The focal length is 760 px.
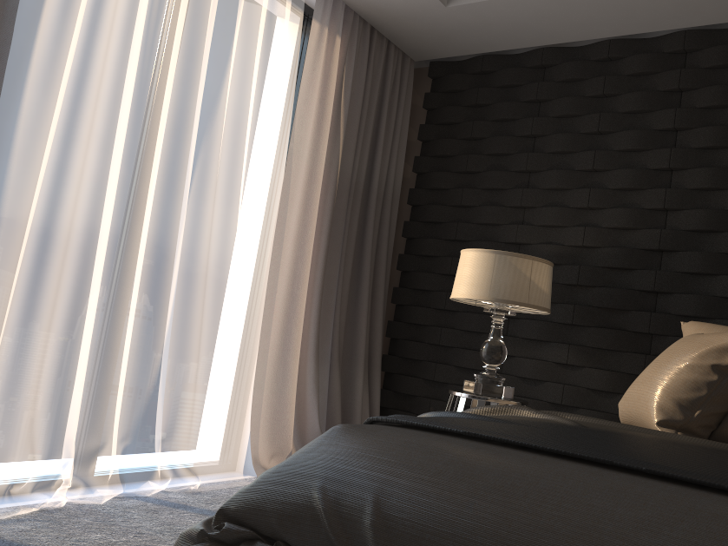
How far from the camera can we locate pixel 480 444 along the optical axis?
5.59 ft

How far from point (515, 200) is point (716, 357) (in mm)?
1964

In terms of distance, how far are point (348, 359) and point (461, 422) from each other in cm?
242

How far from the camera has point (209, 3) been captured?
3.33m

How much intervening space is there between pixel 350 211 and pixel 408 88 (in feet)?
3.25

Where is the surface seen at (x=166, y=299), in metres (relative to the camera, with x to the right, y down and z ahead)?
(-0.80, 0.11, 3.28)

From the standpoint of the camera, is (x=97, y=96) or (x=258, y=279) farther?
(x=258, y=279)

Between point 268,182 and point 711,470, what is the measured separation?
2702 millimetres

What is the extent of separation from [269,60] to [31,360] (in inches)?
67.8

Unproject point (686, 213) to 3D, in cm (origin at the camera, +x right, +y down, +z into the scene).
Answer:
(150, -28, 340)

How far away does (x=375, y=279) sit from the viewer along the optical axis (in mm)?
4491

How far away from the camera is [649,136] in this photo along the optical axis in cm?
359

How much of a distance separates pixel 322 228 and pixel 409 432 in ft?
7.46

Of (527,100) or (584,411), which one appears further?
(527,100)

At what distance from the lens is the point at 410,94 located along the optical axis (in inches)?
185

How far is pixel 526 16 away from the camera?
379 centimetres

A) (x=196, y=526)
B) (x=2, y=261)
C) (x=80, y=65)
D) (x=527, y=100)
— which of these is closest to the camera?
(x=196, y=526)

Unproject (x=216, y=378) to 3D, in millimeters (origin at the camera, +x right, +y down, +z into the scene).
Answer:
(-663, 478, 3610)

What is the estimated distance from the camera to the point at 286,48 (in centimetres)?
383

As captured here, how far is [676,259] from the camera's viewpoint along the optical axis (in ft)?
11.2

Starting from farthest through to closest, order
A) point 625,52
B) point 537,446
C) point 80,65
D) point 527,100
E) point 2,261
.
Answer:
1. point 527,100
2. point 625,52
3. point 80,65
4. point 2,261
5. point 537,446

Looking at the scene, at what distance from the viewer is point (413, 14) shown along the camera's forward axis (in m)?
4.03

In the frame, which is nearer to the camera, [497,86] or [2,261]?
[2,261]
